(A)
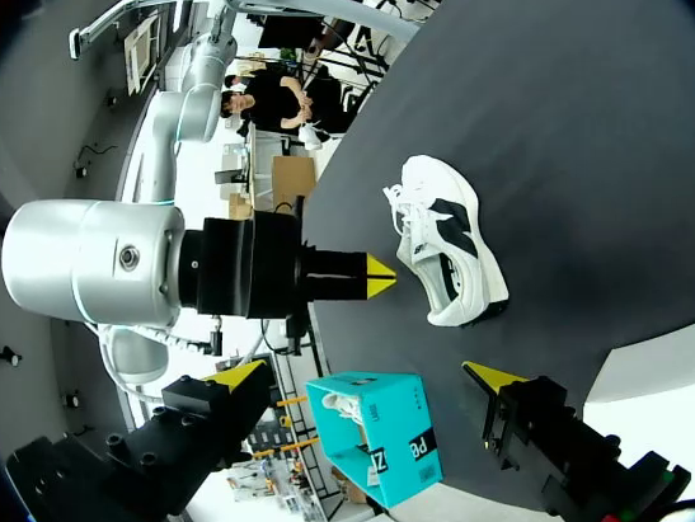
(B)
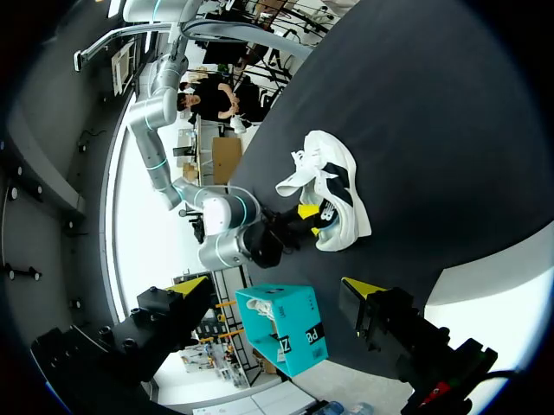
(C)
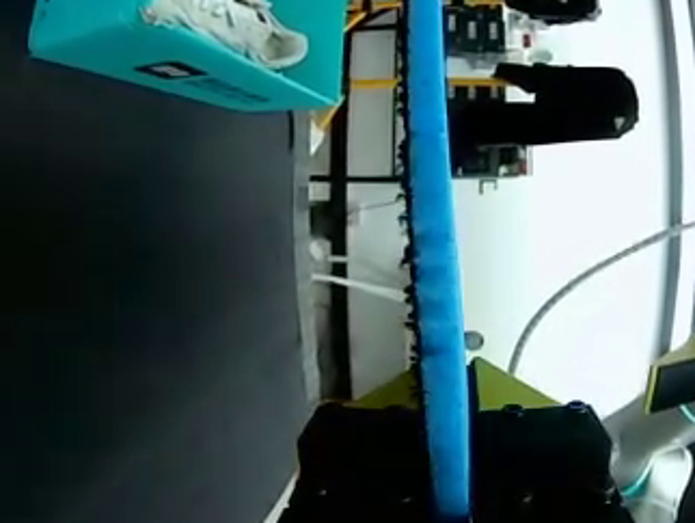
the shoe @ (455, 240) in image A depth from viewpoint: 33.7 cm
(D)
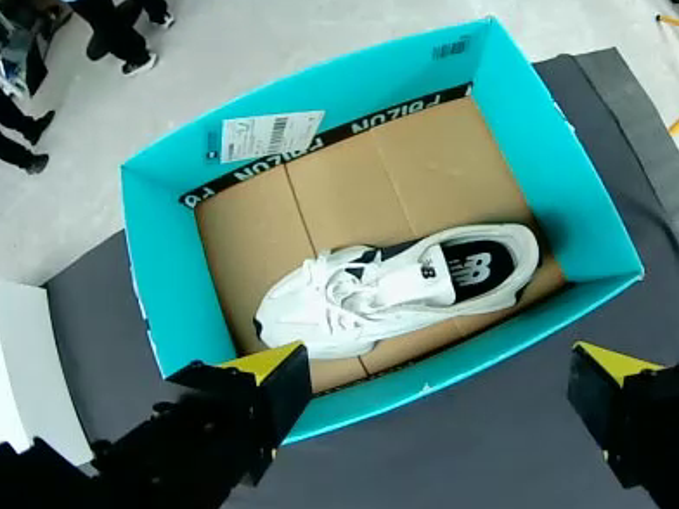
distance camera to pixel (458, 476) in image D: 35.7 cm
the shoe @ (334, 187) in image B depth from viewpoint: 35.4 cm
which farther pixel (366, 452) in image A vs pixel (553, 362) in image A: pixel (366, 452) in image A
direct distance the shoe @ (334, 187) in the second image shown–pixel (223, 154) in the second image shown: 294.9 cm
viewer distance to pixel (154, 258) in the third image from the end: 264.1 cm
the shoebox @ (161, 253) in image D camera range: 34.8 cm
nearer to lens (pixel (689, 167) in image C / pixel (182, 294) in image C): pixel (182, 294) in image C
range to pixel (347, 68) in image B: 32.8 cm
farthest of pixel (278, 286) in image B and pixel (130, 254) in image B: pixel (130, 254) in image B
